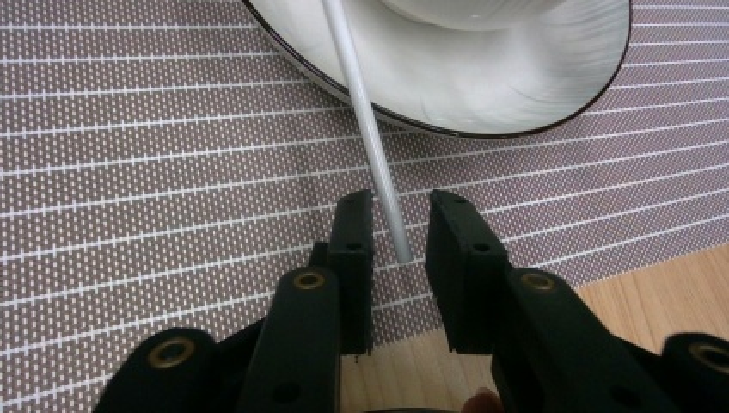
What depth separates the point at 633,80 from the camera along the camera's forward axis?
0.652 ft

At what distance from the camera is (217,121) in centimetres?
13.2

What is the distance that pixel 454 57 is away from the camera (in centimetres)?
16.0

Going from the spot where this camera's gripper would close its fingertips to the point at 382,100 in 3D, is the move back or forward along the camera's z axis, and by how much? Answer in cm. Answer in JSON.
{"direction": "forward", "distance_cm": 2.7}

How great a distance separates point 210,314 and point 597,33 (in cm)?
18.8

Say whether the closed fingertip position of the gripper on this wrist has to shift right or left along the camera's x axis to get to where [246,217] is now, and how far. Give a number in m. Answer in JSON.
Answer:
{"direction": "left", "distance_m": 0.048}

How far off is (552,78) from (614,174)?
0.192ft

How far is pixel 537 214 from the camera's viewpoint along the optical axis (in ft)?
0.518

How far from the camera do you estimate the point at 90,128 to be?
4.72 inches

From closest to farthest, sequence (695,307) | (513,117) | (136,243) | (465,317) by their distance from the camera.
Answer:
(465,317), (136,243), (513,117), (695,307)

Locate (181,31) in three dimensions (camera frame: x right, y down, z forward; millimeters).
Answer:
(-67, -64, 137)

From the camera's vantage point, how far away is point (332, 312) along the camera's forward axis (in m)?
0.060

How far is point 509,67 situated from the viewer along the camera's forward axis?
0.164 metres

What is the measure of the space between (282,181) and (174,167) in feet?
0.117

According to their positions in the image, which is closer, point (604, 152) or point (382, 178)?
point (382, 178)

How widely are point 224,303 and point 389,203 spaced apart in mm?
64

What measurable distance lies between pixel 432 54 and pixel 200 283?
12.6 cm

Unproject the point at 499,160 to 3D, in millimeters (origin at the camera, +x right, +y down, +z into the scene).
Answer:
(58, -19, 160)

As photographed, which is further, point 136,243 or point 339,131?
point 339,131

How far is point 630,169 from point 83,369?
23.0 centimetres

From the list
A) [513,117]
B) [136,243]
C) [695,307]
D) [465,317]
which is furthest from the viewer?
[695,307]

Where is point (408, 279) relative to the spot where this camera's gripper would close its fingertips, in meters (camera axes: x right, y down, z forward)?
(0.007, 0.020, 0.022)

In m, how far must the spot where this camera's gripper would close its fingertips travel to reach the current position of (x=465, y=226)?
0.034

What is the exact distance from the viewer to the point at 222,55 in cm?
13.9

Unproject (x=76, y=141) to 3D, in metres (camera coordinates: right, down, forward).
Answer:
(-0.091, -0.020, 0.118)

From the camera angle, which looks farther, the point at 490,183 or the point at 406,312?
the point at 490,183

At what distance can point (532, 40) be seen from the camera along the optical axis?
0.558 feet
